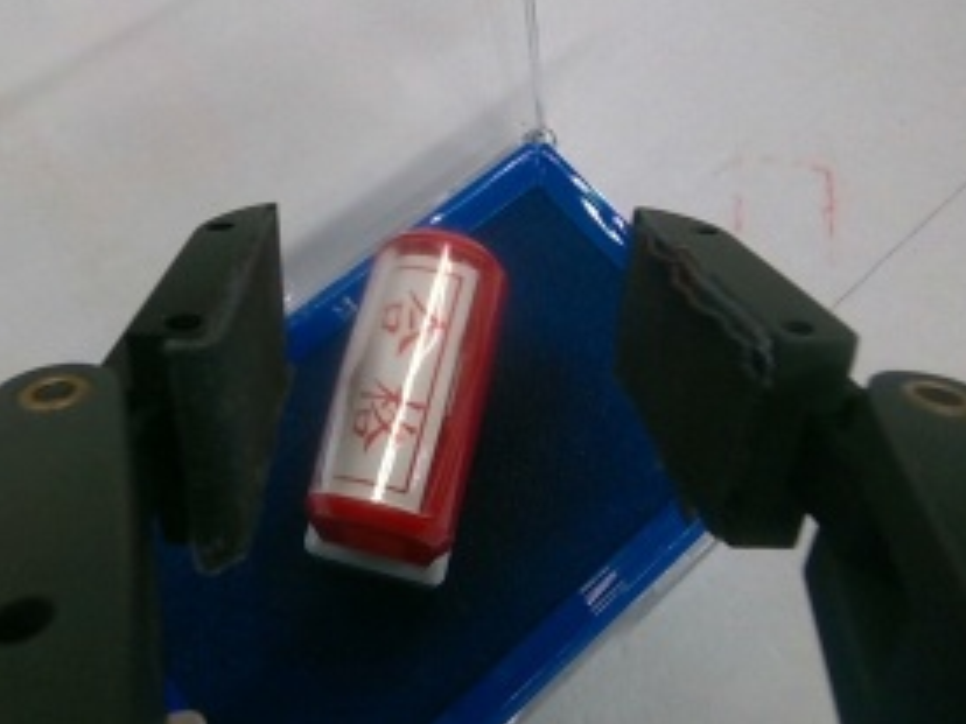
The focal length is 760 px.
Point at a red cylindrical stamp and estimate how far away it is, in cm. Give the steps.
Location: (383, 501)
Endpoints: (369, 568), (445, 233)
Size in pixels = √((445 - 369)² + (568 - 233)²) = 344 px
True size ≈ 5.5 cm
Depth = focal length × true size / size in pixels = 760 × 5.5 / 344 = 12.2 cm
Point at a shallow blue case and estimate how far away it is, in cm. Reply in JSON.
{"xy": [334, 662], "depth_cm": 13.1}
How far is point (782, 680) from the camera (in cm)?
14.5
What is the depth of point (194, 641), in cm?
13.2
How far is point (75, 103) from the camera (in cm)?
18.7
